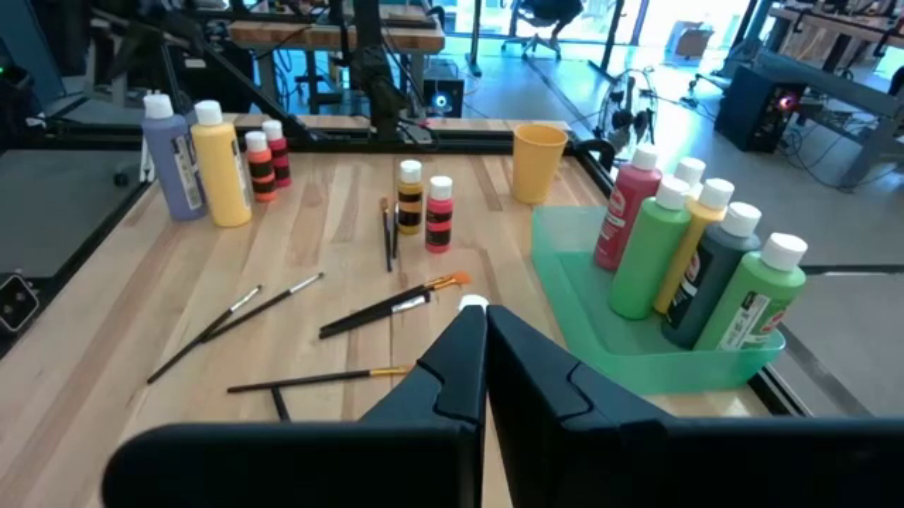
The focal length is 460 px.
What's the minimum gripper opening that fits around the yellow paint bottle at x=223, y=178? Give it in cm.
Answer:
It measures about 5.0 centimeters.
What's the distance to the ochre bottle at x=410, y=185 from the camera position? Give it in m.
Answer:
0.590 meters, roughly.
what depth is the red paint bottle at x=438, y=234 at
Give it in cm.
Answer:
It's roughly 58.2 centimeters from the lens.
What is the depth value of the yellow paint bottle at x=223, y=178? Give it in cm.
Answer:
About 57.7 centimeters.
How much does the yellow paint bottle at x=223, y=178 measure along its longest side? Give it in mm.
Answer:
161 millimeters or so.
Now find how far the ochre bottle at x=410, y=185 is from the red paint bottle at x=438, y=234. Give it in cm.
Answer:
Straight line: 7.4 centimeters.
